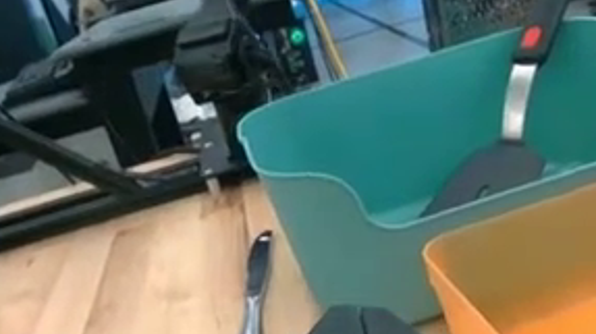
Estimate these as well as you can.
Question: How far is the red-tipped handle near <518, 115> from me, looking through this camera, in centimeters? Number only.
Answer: 51.1

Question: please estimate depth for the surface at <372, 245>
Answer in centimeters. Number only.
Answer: 37.2

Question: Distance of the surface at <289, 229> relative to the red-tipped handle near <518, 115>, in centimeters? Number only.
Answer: 22.6

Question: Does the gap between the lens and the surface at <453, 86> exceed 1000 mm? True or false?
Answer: False.

